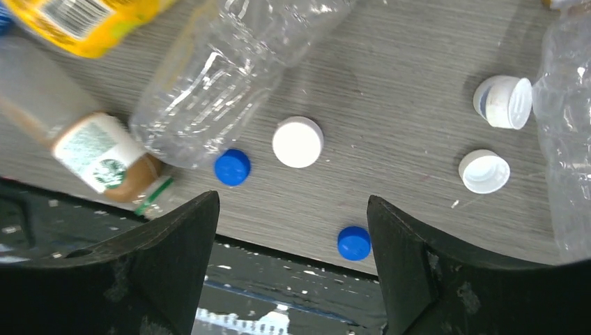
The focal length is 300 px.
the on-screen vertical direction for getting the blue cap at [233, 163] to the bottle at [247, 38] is up
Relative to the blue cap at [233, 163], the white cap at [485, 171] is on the right in the image.
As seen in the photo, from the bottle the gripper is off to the right.
